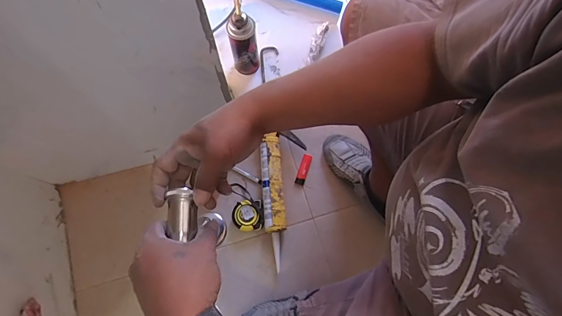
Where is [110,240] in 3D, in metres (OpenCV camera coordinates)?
(-0.416, 0.202, 0.806)

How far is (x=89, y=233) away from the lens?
2.645ft

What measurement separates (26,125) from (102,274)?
41.0 cm

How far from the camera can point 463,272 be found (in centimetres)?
28.7

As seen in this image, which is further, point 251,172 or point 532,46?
point 251,172

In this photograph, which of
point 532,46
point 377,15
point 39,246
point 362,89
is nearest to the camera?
point 532,46

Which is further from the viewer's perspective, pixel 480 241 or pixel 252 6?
pixel 252 6

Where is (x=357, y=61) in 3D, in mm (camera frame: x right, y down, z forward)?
(84, -106, 364)

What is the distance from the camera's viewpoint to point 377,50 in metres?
0.361

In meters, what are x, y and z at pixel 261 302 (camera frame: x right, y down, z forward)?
(-0.046, 0.338, 0.772)

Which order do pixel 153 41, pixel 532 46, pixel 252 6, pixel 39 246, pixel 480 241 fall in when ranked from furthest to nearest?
pixel 252 6, pixel 39 246, pixel 153 41, pixel 480 241, pixel 532 46

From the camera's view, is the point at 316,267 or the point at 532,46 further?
the point at 316,267

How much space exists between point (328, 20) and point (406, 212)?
73.0 cm

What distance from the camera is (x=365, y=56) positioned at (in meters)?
0.363

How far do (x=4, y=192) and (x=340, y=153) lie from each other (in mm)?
724

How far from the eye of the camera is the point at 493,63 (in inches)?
10.39

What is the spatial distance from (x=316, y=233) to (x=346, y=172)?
0.173 meters

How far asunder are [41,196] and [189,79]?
49.7cm

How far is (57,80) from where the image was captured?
0.457 m

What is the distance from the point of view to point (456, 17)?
1.035 feet

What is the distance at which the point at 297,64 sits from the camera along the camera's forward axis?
3.029ft

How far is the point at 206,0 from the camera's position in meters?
0.965

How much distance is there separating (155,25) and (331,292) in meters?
0.423
